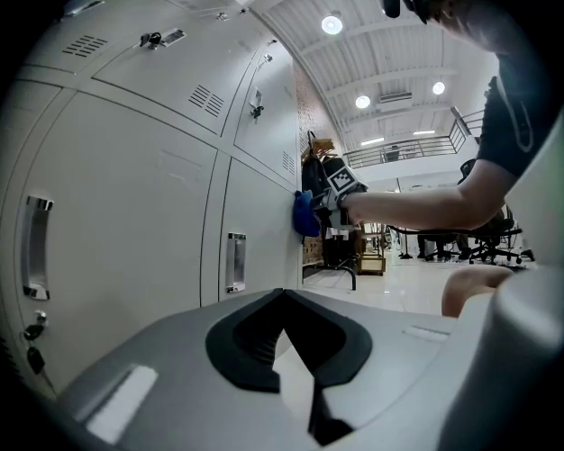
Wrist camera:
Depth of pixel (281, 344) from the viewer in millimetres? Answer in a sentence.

That's 356 millimetres.

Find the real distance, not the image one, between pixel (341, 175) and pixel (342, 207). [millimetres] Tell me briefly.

approx 80 millimetres

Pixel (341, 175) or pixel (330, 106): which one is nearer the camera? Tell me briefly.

Pixel (341, 175), I think.

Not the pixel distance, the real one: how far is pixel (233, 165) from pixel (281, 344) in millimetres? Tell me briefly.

Roughly 527 millimetres in a straight line.

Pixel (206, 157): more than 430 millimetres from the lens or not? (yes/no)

No

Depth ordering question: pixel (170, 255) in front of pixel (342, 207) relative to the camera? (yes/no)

Yes

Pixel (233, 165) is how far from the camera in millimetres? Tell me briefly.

About 259 millimetres.

